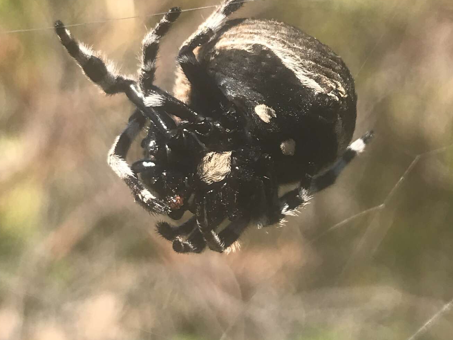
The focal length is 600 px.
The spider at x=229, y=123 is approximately 2.8 centimeters in width.
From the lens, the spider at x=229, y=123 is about 6.8 centimeters away.
